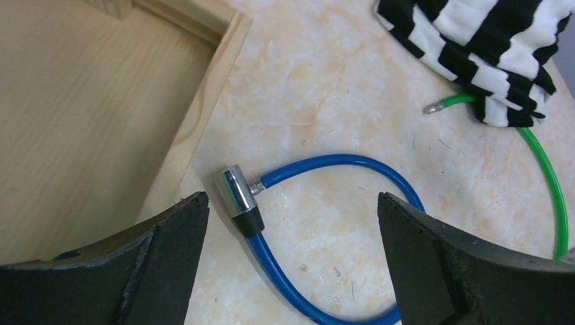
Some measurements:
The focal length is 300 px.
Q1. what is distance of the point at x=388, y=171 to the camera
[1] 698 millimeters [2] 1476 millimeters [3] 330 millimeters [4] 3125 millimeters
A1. 3

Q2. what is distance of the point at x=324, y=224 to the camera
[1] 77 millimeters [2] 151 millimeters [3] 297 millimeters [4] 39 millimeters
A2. 3

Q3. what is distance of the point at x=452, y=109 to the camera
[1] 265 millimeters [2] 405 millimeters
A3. 2

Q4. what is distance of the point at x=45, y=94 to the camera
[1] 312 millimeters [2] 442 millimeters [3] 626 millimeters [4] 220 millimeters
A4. 4

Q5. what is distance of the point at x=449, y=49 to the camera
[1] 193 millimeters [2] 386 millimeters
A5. 2

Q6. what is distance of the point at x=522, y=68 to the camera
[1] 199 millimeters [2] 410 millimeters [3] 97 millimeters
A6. 2

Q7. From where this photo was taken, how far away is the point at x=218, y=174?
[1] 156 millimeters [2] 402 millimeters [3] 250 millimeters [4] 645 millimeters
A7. 3

